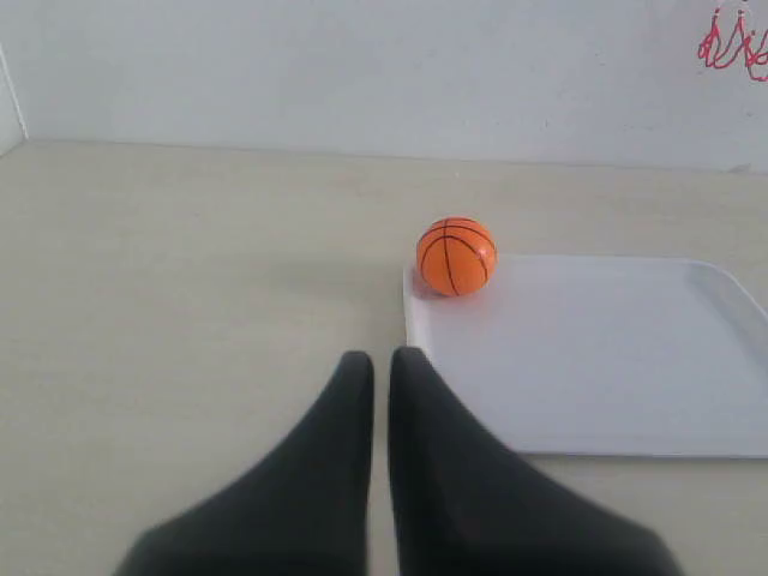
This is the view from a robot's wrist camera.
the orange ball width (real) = 6.0 cm.
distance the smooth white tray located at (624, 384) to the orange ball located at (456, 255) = 13.8 cm.
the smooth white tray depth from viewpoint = 38.1 cm.
